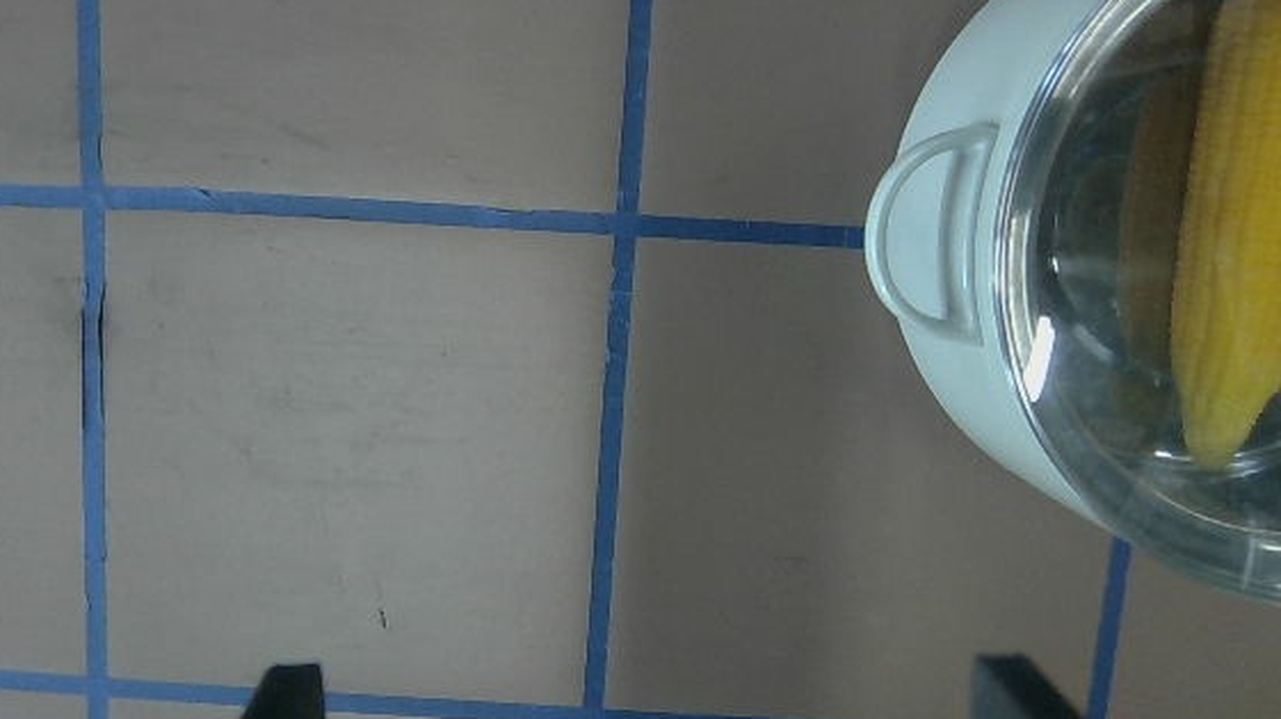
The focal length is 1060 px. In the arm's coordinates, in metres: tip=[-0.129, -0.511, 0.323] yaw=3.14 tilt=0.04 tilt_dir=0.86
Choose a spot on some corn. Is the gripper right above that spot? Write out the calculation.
Corn: at (1227, 272)
Spot straight below the gripper: (604, 333)
Offset right in the picture ≈ 0.227 m
Offset up in the picture ≈ 0.035 m
Picture right, in the arm's axes = (cos(yaw), sin(yaw)) = (cos(3.14), sin(3.14)) = (-1.000, 0.002)
Picture up, in the arm's axes = (-sin(yaw), cos(yaw)) = (-0.002, -1.000)
Move = offset right × picture right + offset up × picture up = 0.227 × (-1.000, 0.002) + 0.035 × (-0.002, -1.000) = (-0.227, -0.035) m
Goal = tip + move = (-0.129, -0.511) + (-0.227, -0.035) = (-0.356, -0.546) m
Distance to move = √((-0.227)² + (-0.035)²) = 0.230 m
Lined up (within 0.02 m)? 0.230 ≥ 0.02, so no
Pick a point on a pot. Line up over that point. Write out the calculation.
Pot: at (1010, 208)
Spot straight below the gripper: (604, 333)
Offset right in the picture ≈ 0.125 m
Offset up in the picture ≈ 0.062 m
Picture right, in the arm's axes = (cos(yaw), sin(yaw)) = (cos(3.14), sin(3.14)) = (-1.000, 0.002)
Picture up, in the arm's axes = (-sin(yaw), cos(yaw)) = (-0.002, -1.000)
Move = offset right × picture right + offset up × picture up = 0.125 × (-1.000, 0.002) + 0.062 × (-0.002, -1.000) = (-0.125, -0.062) m
Goal = tip + move = (-0.129, -0.511) + (-0.125, -0.062) = (-0.254, -0.573) m
Distance to move = √((-0.125)² + (-0.062)²) = 0.140 m
Lined up before moving (within 0.02 m)? 0.140 ≥ 0.02, so no
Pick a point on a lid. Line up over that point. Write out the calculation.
Lid: at (1110, 313)
Spot straight below the gripper: (604, 333)
Offset right in the picture ≈ 0.208 m
Offset up in the picture ≈ 0.013 m
Picture right, in the arm's axes = (cos(yaw), sin(yaw)) = (cos(3.14), sin(3.14)) = (-1.000, 0.002)
Picture up, in the arm's axes = (-sin(yaw), cos(yaw)) = (-0.002, -1.000)
Move = offset right × picture right + offset up × picture up = 0.208 × (-1.000, 0.002) + 0.013 × (-0.002, -1.000) = (-0.208, -0.013) m
Goal = tip + move = (-0.129, -0.511) + (-0.208, -0.013) = (-0.337, -0.524) m
Distance to move = √((-0.208)² + (-0.013)²) = 0.208 m
Lined up before moving (within 0.02 m)? 0.208 ≥ 0.02, so no
